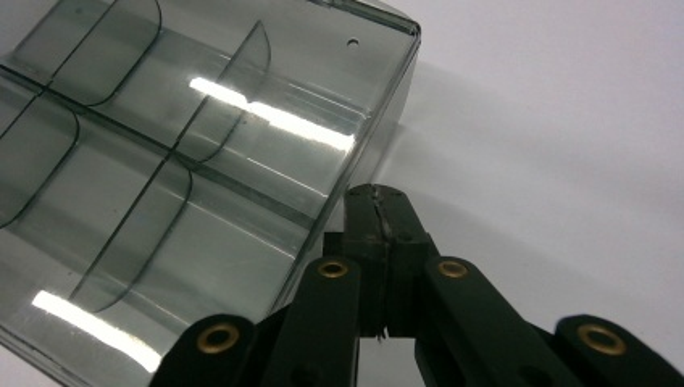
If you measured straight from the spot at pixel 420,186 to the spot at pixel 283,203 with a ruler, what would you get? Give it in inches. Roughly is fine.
2 inches.
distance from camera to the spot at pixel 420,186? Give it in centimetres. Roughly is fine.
14 centimetres.
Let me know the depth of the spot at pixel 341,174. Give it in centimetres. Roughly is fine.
12 centimetres.
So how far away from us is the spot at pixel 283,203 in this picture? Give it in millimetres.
120 millimetres.
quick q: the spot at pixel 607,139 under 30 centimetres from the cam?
Yes.
